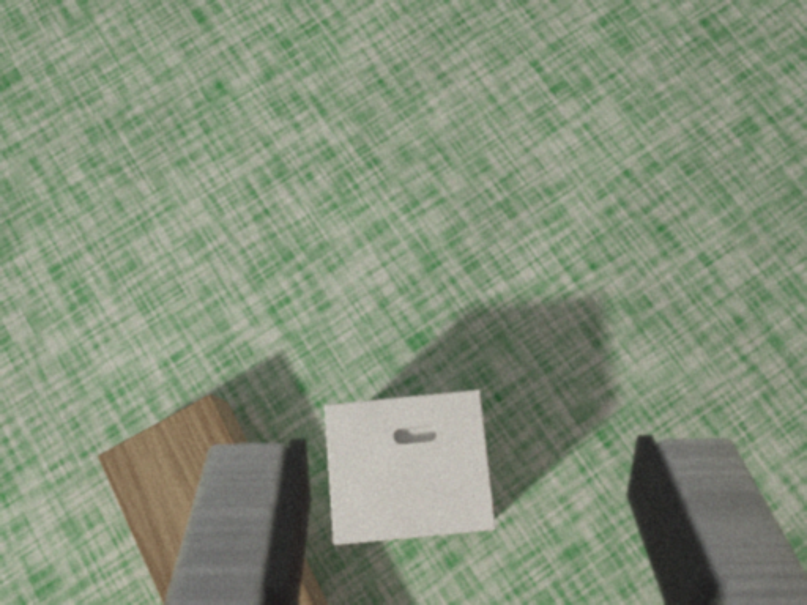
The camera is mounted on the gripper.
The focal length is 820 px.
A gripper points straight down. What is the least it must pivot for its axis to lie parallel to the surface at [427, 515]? roughly 90 deg
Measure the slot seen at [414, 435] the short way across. roughly 7mm
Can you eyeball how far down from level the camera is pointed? roughly 75 deg
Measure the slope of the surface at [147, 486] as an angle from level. roughly 0 deg
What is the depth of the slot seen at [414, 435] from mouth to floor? roughly 7mm
